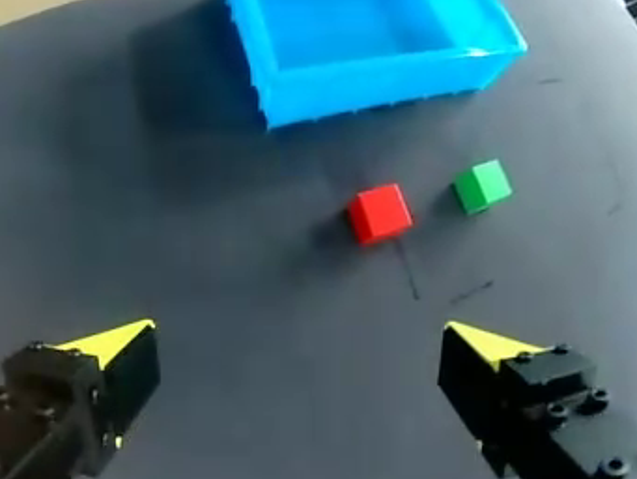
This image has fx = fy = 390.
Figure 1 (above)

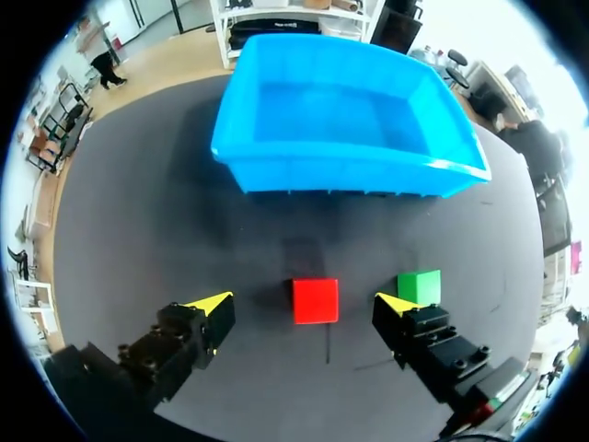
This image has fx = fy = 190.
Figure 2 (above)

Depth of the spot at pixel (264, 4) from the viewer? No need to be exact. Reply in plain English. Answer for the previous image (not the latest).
It's about 0.30 metres away.
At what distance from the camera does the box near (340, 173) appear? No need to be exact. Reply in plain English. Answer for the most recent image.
0.13 metres or so.
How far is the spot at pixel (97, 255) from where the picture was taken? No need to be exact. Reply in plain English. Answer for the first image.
About 0.24 metres.
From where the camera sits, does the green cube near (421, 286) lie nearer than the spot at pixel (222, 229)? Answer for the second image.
Yep.
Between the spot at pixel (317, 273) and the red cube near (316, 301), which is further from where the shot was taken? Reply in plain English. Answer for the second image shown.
The spot at pixel (317, 273) is the farther one.
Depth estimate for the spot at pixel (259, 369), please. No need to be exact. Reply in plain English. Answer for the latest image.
It's 0.13 metres away.
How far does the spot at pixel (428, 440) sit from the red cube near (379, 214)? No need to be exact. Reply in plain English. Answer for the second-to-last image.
About 0.17 metres, straight-line.
